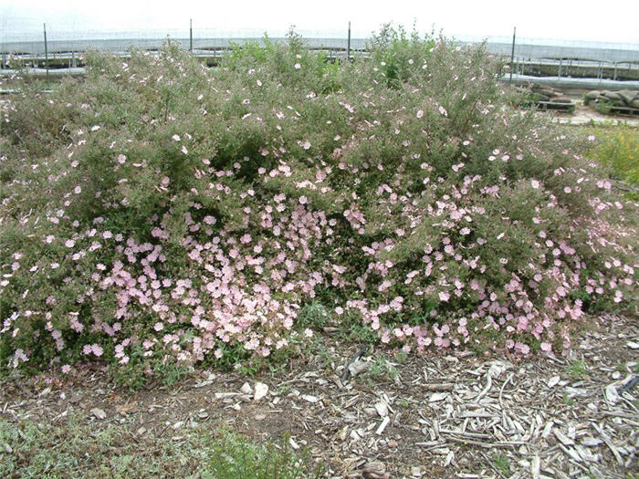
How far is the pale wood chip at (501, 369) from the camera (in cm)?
319.5
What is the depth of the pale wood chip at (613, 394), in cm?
298.2
